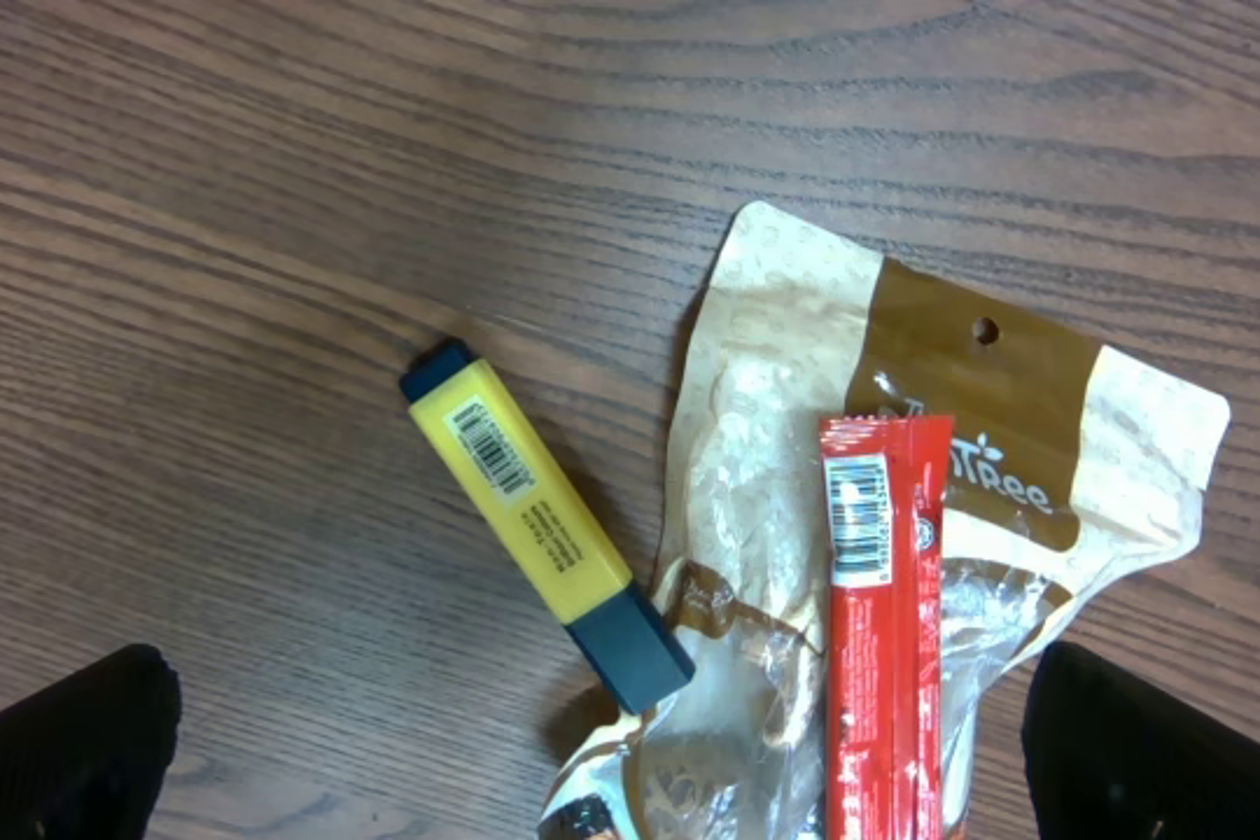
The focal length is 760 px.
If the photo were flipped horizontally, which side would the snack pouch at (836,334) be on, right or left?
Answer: left
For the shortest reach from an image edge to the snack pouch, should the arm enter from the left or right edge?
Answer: right
